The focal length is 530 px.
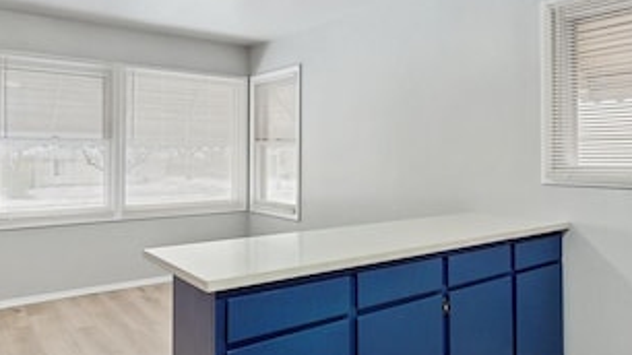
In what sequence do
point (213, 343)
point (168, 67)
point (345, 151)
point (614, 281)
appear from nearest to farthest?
point (213, 343) < point (614, 281) < point (345, 151) < point (168, 67)

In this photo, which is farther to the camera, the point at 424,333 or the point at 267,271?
the point at 424,333

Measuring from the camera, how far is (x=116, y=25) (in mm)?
5176

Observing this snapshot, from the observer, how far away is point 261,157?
6.00 m

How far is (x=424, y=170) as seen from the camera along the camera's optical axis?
3779mm

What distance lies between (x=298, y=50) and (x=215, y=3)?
1.07m

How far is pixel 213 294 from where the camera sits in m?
1.66

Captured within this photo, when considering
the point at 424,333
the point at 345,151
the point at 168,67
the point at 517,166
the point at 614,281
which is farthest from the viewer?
the point at 168,67

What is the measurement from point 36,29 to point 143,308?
2565 millimetres

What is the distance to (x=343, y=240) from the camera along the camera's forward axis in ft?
7.61

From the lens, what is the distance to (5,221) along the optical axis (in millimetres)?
4803

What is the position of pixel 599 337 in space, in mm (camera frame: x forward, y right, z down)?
(2682, 1519, 851)

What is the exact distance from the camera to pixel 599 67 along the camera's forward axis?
8.83ft

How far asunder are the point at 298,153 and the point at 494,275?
2.95 metres

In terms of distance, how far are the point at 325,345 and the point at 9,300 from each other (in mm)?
3914

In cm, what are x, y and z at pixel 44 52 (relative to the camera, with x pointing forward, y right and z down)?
(489, -232, -109)

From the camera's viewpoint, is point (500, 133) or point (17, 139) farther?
point (17, 139)

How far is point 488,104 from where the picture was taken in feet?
10.7

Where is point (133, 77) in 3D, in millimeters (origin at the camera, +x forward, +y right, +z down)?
(5342, -1723, -975)

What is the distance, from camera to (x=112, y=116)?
5.26 metres

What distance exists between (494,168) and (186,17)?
3094 millimetres

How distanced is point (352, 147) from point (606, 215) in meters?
2.26

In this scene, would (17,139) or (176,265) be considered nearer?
(176,265)
